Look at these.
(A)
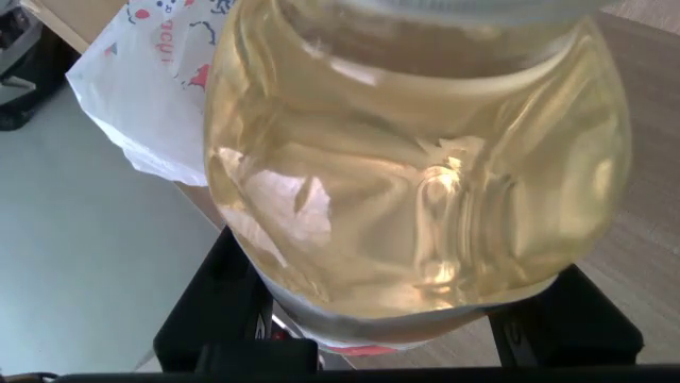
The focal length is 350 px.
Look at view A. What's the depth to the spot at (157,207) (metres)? Around 1.38 meters
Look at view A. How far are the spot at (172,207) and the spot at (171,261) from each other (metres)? Around 0.22 meters
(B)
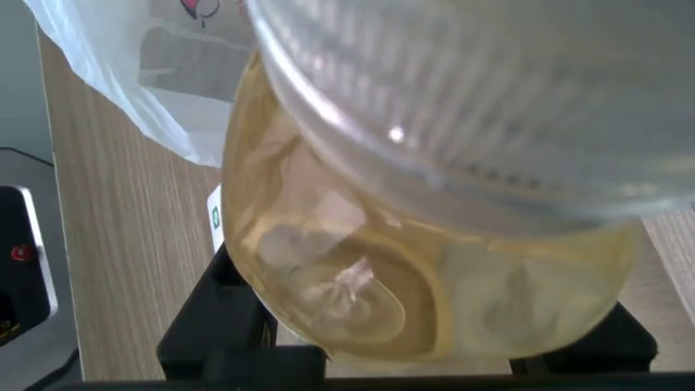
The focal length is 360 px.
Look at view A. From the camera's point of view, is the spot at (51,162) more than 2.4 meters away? No
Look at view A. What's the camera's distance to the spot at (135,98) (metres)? Around 0.33 meters
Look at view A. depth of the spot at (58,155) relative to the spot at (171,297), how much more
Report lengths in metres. Around 0.37 meters
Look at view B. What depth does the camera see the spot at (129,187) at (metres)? Around 0.31 meters
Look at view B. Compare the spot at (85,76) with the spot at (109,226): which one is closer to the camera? The spot at (85,76)
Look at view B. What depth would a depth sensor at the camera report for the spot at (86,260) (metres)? Around 0.27 meters
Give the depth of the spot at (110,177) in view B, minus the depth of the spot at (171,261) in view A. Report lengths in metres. -0.97 meters
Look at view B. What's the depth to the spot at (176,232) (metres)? Around 0.31 meters
